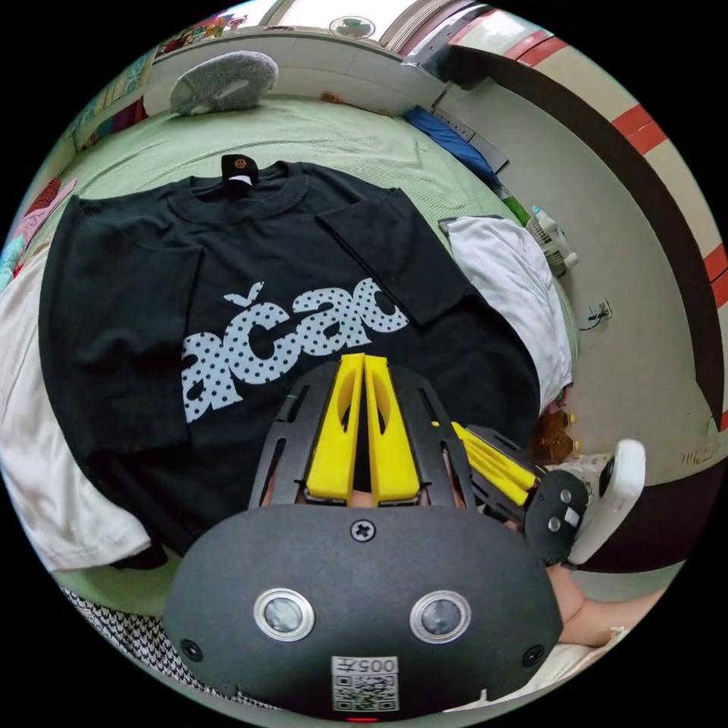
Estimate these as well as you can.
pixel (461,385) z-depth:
332 millimeters
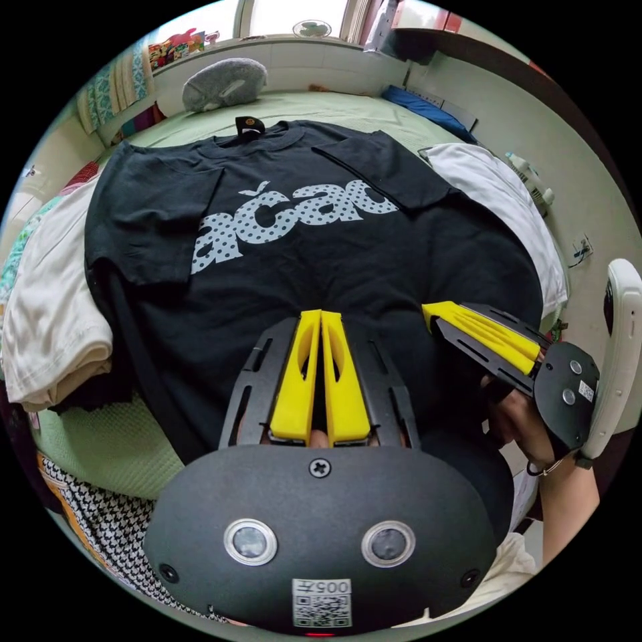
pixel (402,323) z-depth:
210 millimeters
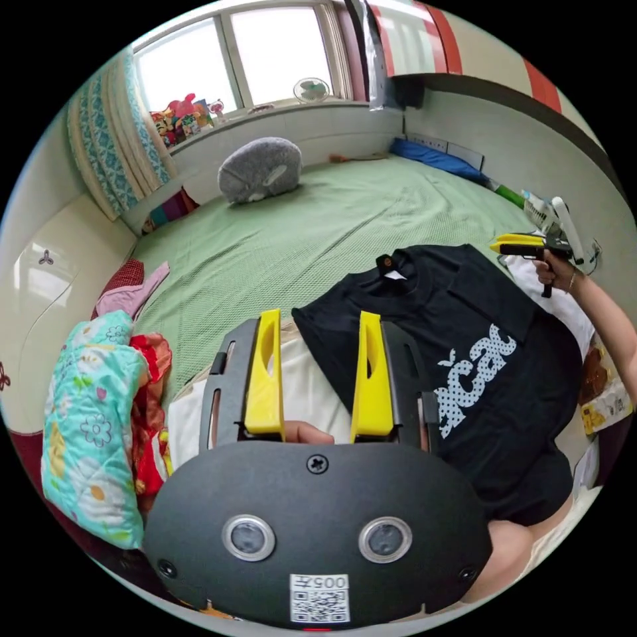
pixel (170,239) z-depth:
916 millimeters
